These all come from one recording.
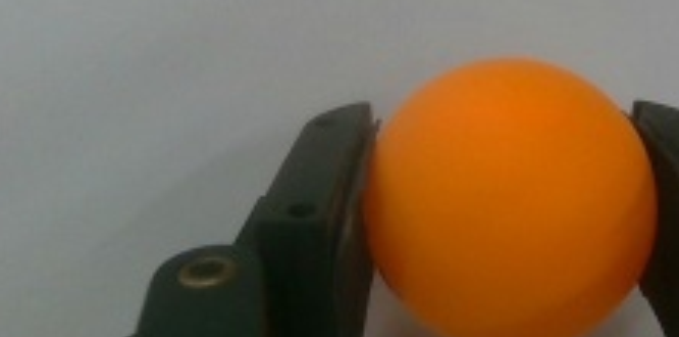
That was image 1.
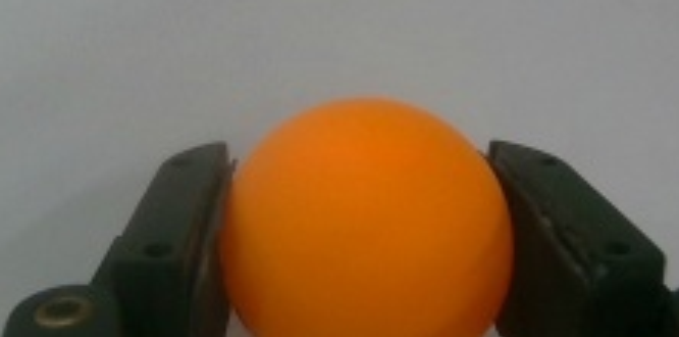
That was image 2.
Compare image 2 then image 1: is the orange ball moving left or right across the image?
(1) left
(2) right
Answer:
2
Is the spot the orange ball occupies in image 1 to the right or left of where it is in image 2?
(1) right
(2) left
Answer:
1
